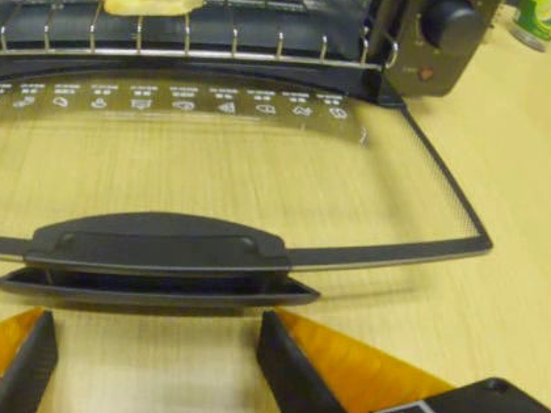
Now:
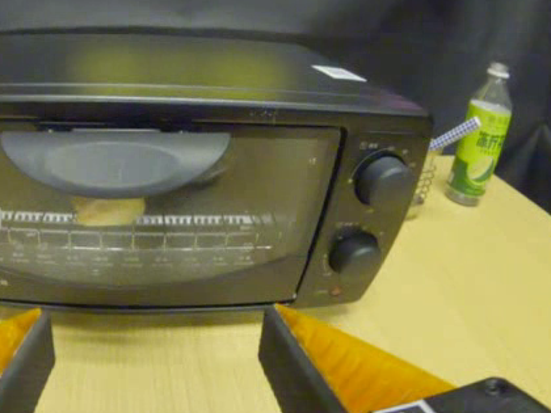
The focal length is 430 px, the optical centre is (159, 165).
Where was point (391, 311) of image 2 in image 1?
[474, 126]
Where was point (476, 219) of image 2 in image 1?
[543, 68]
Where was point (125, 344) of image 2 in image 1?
[168, 126]
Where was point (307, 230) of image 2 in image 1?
out of view
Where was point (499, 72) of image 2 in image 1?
out of view
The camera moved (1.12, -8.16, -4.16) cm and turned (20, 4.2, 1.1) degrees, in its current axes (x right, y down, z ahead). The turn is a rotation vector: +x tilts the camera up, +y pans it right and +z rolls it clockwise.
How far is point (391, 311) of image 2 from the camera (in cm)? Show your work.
In image 1: (474, 126)
Lens distortion: too large to triangulate
Depth by eye ≈ 28.4 cm
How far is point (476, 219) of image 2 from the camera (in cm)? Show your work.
In image 1: (543, 68)
Lens distortion: too large to triangulate
Depth by eye ≈ 39.8 cm
